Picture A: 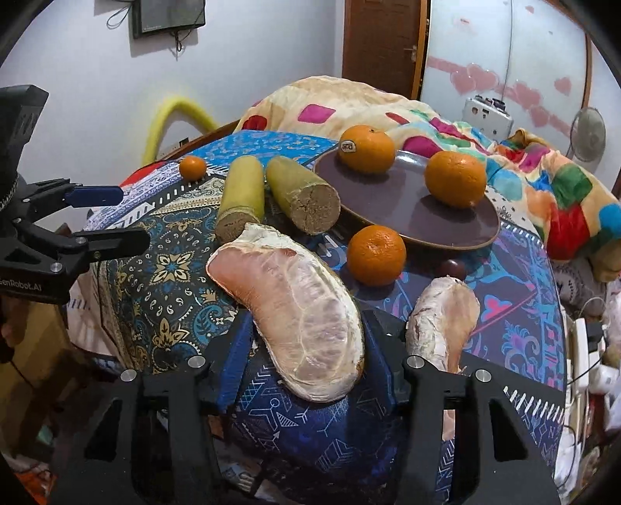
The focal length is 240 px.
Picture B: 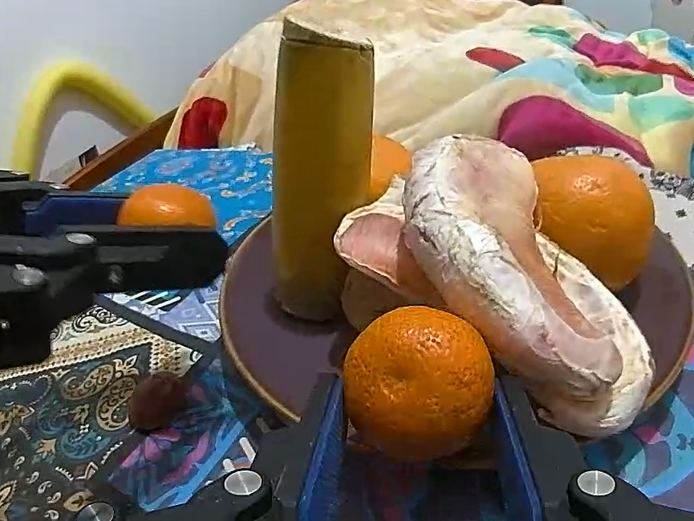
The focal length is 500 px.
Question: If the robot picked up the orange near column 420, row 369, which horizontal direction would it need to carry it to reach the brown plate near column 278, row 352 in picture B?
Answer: Left

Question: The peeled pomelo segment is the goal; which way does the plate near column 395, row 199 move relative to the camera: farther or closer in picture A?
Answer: Closer

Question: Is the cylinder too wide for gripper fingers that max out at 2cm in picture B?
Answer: Yes

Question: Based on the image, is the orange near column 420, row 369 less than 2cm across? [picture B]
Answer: No

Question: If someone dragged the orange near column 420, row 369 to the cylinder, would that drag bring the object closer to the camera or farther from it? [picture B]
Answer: Farther

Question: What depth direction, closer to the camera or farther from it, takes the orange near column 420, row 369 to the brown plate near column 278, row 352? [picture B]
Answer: Farther

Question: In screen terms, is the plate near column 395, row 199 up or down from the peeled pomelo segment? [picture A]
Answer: Up

